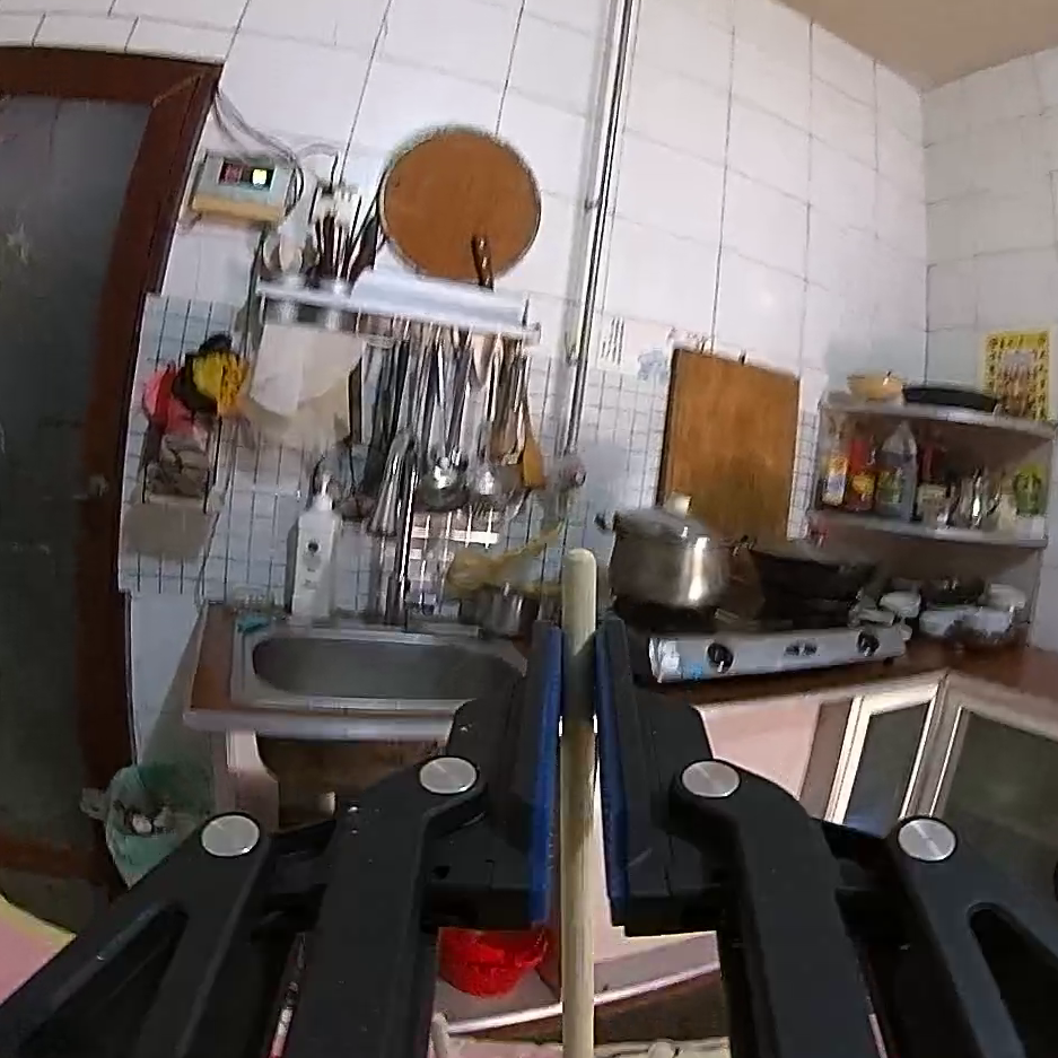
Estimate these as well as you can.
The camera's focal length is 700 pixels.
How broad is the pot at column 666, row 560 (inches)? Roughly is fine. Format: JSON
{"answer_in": 9}
